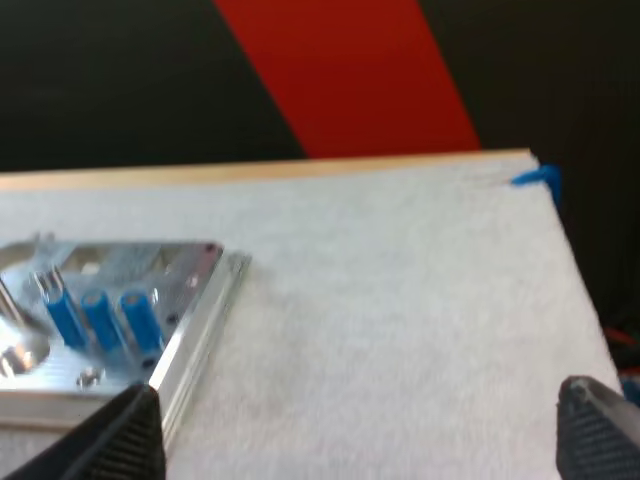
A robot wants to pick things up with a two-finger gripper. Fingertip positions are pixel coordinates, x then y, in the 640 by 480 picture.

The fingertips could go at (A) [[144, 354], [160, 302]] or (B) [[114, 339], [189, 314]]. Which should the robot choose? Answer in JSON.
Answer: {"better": "A", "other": "blocked"}

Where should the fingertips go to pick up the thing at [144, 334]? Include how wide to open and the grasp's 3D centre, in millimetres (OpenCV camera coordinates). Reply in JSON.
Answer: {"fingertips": [[141, 353], [158, 303]], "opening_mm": 52, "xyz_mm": [-131, 58, 452]}

